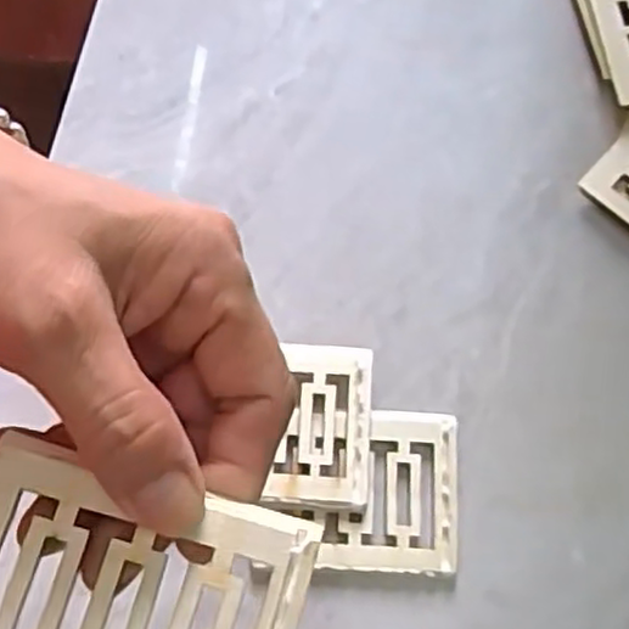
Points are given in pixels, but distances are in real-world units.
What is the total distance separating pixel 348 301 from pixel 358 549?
104 mm

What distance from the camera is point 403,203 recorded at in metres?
0.377

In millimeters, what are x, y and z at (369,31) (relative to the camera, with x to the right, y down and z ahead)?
(26, -133, 400)

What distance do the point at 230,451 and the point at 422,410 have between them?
160 mm

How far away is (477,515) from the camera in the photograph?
0.335 meters

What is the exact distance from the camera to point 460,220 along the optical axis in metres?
0.376

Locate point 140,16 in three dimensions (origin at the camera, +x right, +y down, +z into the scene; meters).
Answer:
(-0.080, -0.136, 0.388)

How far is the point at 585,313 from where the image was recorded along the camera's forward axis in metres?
0.366

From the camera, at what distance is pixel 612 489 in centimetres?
34.5

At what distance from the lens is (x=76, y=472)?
197mm

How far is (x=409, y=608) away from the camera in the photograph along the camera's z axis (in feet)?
1.056

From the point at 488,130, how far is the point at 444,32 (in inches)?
2.08

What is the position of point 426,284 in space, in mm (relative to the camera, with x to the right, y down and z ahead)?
(48, -13, 365)

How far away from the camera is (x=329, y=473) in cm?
33.0

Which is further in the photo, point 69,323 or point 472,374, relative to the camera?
point 472,374

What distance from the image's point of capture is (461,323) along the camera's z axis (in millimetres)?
360

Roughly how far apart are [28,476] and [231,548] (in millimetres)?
51

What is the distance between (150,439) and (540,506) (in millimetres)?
209

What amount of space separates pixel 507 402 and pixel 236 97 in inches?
7.13
